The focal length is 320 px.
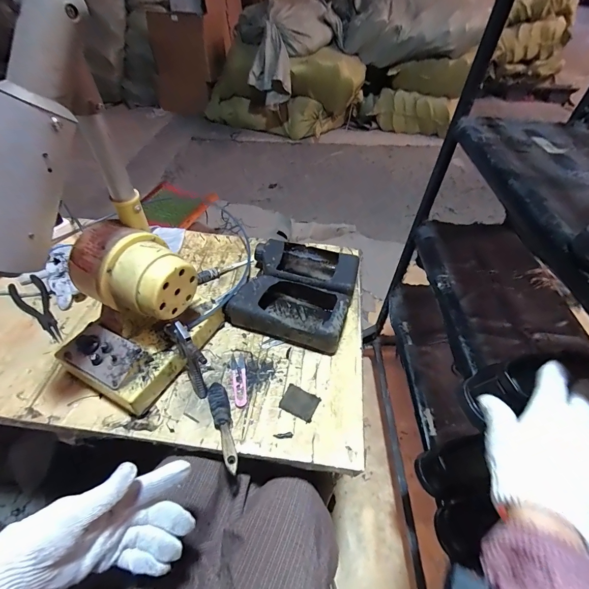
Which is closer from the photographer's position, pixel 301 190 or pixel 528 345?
pixel 528 345

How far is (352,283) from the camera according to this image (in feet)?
2.087

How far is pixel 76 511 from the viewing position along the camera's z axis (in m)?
0.283

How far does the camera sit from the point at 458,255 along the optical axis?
665 millimetres

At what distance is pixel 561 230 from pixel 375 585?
85.2 cm

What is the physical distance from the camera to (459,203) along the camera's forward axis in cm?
184.5

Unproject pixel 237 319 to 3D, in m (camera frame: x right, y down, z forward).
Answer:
(-0.108, 0.046, 0.609)

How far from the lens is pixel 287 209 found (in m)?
1.979

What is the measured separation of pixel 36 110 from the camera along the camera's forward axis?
292 mm

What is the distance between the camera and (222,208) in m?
1.729

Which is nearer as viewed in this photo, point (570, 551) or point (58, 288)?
point (570, 551)

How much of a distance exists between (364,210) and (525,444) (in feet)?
6.378

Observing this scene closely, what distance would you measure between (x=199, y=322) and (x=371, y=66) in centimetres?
241.1

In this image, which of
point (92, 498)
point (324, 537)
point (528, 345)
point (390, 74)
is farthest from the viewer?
point (390, 74)

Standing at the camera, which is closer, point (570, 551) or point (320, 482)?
point (570, 551)

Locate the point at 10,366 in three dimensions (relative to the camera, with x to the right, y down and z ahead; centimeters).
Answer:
(-48.7, 12.3, 55.5)

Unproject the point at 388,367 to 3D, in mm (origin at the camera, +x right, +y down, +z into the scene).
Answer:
(322, 252, 1112)

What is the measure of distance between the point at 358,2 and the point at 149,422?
2.756 meters

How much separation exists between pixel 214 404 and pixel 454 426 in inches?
19.16

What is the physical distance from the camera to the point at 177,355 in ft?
1.714

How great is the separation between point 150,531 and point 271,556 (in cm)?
16.8

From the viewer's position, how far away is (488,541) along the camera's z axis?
0.847 feet

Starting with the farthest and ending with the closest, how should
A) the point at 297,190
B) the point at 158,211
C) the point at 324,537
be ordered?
the point at 297,190 → the point at 158,211 → the point at 324,537
